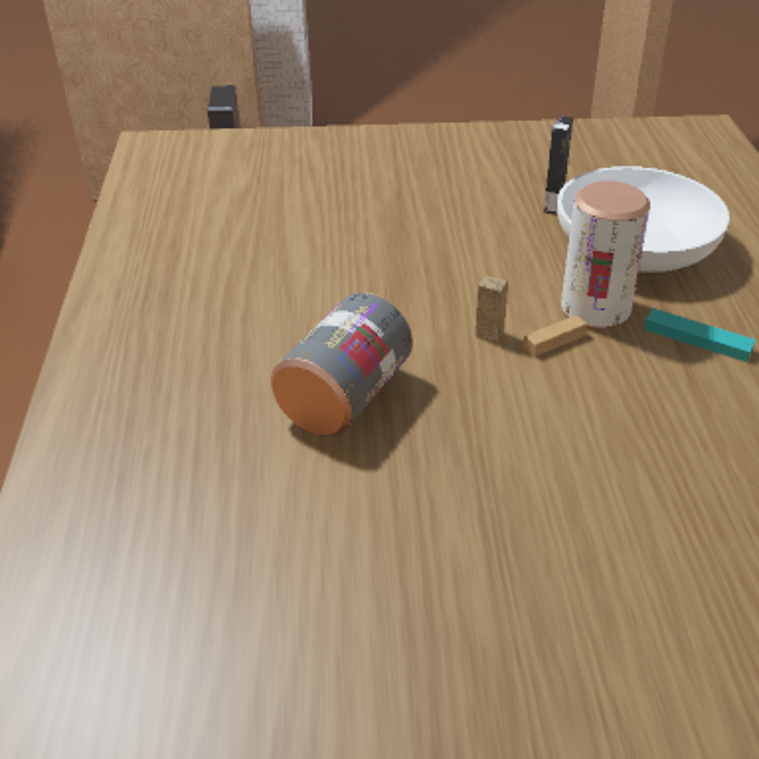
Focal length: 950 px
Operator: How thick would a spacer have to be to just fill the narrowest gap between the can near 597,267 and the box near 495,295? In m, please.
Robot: 0.06 metres
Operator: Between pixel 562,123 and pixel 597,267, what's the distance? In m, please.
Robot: 0.23 metres
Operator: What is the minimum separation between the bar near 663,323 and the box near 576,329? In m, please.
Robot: 0.06 metres
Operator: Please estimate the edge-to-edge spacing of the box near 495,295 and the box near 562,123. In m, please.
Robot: 0.22 metres
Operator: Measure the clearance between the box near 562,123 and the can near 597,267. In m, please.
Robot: 0.15 metres
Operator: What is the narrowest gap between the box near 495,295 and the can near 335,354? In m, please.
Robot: 0.08 metres
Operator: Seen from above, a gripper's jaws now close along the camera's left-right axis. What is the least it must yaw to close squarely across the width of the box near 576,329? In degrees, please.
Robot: 60 degrees
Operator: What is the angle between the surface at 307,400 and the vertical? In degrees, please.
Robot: 0 degrees
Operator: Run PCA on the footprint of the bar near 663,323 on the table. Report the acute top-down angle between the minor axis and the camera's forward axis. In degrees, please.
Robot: 32 degrees
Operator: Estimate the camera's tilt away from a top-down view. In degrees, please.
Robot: 50 degrees
